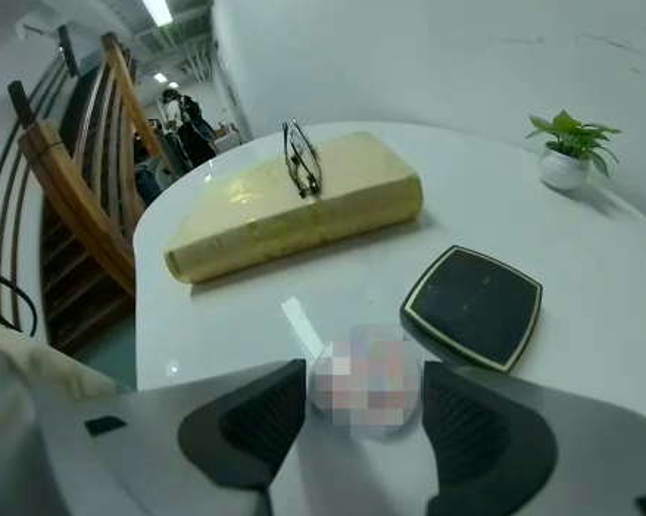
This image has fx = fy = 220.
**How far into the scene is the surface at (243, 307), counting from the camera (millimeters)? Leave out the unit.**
175

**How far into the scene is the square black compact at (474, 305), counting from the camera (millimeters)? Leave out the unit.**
101

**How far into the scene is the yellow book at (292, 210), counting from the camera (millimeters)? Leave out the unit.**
173

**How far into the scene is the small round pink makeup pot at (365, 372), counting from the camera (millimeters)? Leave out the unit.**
100

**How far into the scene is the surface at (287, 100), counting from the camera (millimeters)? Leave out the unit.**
1045

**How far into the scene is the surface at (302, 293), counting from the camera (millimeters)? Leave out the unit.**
168

